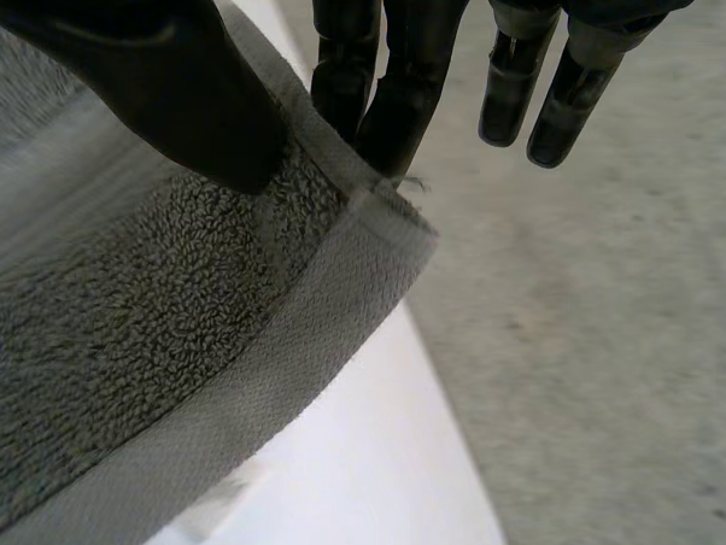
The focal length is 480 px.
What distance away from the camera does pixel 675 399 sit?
1.520ft

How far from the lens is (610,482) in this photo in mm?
488

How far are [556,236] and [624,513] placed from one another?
11.47 inches

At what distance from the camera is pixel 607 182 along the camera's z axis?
484 mm

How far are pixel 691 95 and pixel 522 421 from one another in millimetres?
369

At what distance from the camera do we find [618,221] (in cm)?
48.1

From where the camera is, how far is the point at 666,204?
46.3cm

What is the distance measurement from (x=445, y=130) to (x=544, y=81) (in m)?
0.116

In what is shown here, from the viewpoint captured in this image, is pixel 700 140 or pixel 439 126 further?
pixel 439 126

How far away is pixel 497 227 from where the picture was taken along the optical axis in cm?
53.1

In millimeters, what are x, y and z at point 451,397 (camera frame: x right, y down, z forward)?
(104, 146, 557)

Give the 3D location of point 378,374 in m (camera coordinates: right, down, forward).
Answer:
(0.014, 0.098, 0.459)

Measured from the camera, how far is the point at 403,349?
0.525 metres

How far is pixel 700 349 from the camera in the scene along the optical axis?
454 millimetres

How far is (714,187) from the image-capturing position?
1.464ft

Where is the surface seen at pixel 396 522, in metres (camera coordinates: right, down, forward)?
(0.027, 0.201, 0.381)

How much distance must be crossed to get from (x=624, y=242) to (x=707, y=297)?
0.088 meters

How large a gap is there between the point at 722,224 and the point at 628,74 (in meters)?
0.173

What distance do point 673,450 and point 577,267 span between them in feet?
0.657
